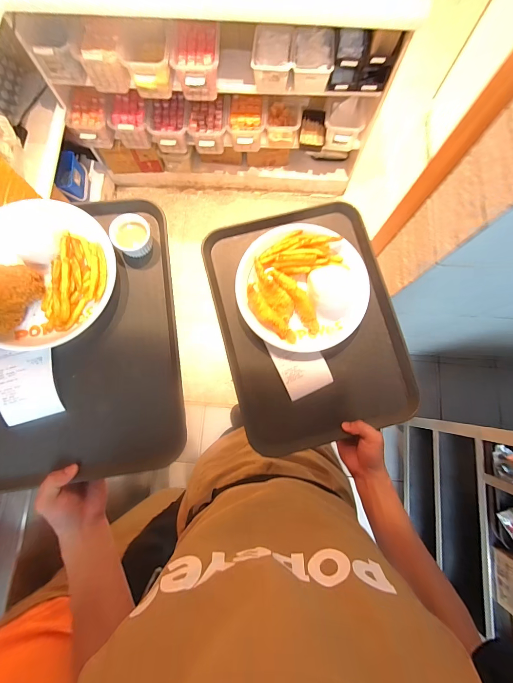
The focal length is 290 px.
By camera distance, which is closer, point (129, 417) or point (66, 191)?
point (129, 417)

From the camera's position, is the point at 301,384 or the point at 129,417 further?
the point at 301,384

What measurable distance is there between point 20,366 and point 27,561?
418 mm

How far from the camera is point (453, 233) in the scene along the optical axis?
489 millimetres

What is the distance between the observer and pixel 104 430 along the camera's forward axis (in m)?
0.408

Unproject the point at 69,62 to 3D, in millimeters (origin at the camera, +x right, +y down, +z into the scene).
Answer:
(-803, -1201, 1231)

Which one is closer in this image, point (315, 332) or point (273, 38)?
point (315, 332)

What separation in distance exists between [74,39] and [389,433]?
2225 millimetres

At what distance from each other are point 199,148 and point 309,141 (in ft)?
1.981

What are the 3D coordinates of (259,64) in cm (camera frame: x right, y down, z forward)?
(1.1, -118.6, 122.3)

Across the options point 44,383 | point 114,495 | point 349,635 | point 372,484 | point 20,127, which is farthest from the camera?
point 20,127

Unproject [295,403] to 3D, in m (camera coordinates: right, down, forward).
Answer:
(0.065, 0.105, 0.482)

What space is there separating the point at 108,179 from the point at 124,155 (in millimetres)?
255

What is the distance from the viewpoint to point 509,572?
2.400 feet

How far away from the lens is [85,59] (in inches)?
46.32

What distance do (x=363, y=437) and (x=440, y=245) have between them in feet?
1.235

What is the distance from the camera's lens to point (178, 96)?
1464 mm

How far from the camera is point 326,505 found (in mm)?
373

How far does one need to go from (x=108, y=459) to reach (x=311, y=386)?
325mm

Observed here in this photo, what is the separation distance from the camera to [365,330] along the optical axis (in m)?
0.500

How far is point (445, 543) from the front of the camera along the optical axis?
955 millimetres

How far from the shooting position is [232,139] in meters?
1.528

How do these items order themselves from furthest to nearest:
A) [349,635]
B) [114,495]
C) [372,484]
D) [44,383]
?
1. [114,495]
2. [372,484]
3. [44,383]
4. [349,635]
